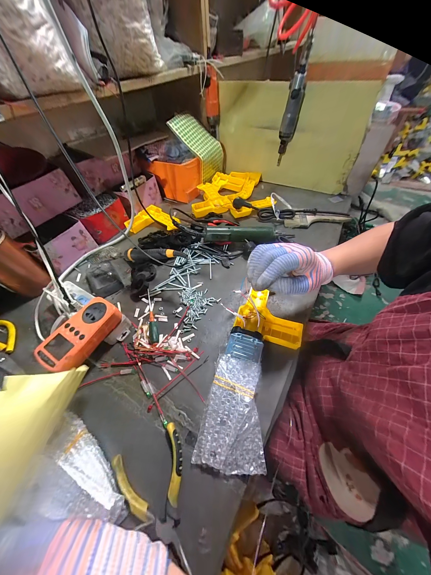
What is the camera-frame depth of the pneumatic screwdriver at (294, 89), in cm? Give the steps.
Edge pixels: (310, 30), (279, 163)
Actual size across the line of sight ≈ 39.7 cm
Size in pixels = √((310 − 279)² + (163 − 30)²) = 137 px
Focal length ≈ 190 px
Depth = focal length × actual size / size in pixels = 190 × 39.7 / 137 = 55.1 cm
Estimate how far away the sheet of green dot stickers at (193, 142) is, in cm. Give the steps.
Edge pixels: (174, 115), (212, 179)
Actual size across the line of sight ≈ 26.1 cm
Size in pixels = √((212 − 174)² + (179 − 115)²) = 74 px
Depth = focal length × actual size / size in pixels = 190 × 26.1 / 74 = 67.0 cm
